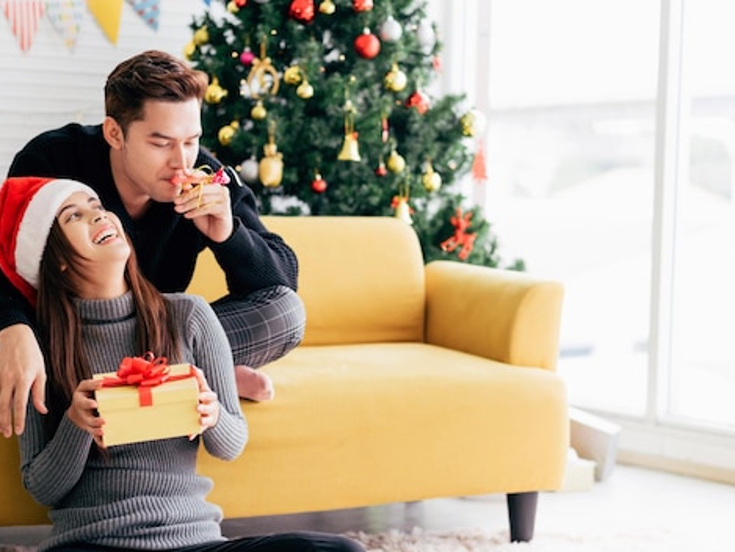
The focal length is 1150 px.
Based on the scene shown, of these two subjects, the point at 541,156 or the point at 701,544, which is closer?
the point at 701,544

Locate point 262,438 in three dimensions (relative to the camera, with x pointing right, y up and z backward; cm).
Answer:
(-22, -34, -241)

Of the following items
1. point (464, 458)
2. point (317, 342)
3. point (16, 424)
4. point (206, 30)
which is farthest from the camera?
point (206, 30)

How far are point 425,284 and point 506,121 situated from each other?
1278 millimetres

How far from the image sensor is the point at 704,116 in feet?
12.1

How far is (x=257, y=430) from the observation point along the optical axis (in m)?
2.40

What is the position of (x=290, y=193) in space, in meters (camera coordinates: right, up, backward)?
(-0.25, 0.27, -3.75)

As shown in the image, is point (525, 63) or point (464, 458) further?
point (525, 63)

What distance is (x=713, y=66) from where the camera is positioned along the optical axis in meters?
3.65

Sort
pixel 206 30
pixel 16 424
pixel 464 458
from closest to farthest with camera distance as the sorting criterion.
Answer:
pixel 16 424 < pixel 464 458 < pixel 206 30

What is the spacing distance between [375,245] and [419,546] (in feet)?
2.94

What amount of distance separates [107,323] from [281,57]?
1.85 m

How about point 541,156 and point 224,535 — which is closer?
point 224,535

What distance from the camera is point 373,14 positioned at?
366 cm

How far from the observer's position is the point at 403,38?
3735 mm

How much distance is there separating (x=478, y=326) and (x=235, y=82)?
1.25m

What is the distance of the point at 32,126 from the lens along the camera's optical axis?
3.87 m

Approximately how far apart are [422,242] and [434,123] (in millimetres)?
392

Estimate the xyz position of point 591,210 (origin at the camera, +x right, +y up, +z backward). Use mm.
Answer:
(784, 228, -4075)

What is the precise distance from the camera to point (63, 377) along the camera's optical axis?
1.97 metres

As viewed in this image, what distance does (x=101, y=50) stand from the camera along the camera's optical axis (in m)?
3.94

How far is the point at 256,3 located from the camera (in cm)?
360

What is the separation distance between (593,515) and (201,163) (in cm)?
141
